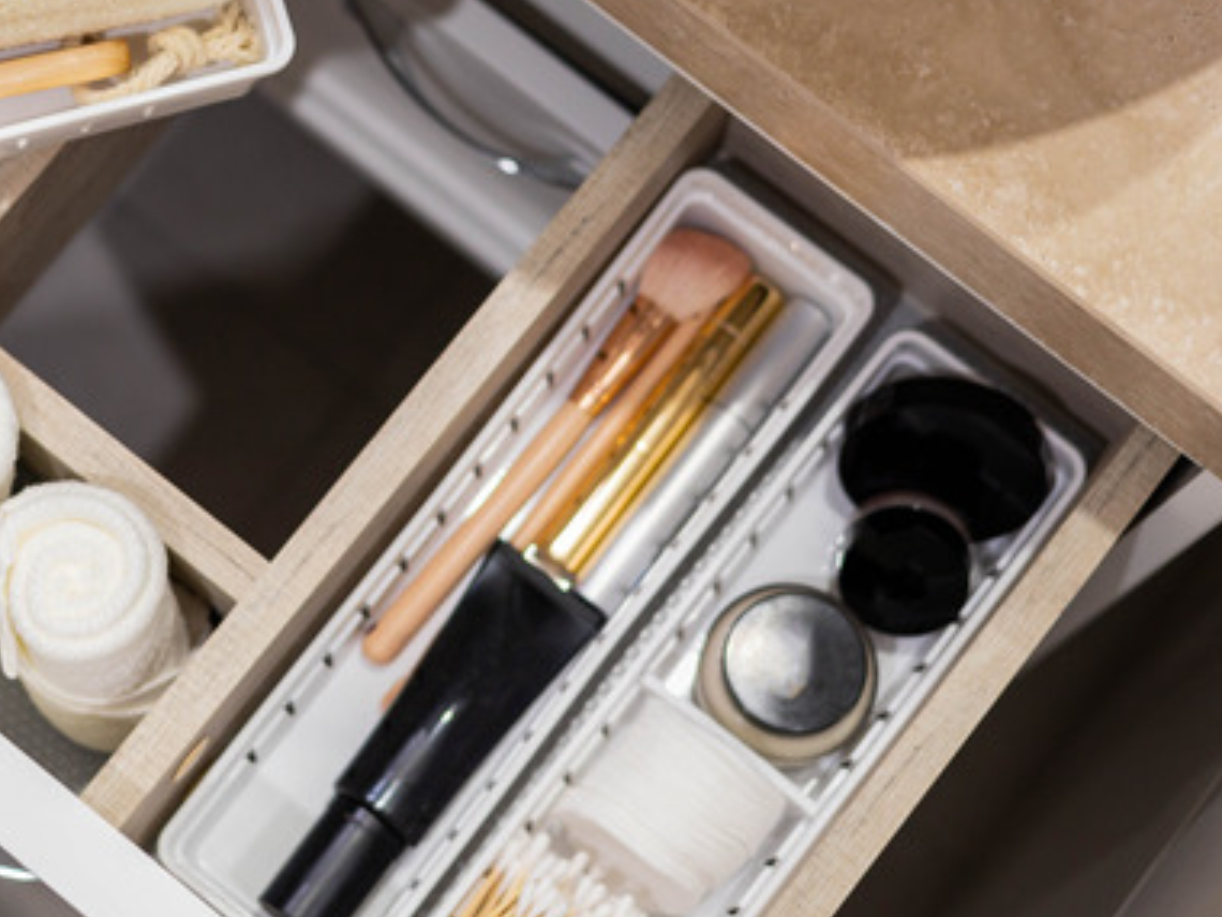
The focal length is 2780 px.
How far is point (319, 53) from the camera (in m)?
1.186
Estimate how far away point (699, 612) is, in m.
0.932
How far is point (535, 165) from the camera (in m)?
1.187
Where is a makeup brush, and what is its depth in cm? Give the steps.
Position in the image: (599, 384)
Endpoints: (368, 657), (725, 239)
Size in pixels = √((725 - 368)² + (657 - 239)²) = 550 px
Real size ≈ 18.8 cm
Distance = focal length · real size / size in pixels = 2780 · 18.8 / 550 = 95.0 cm
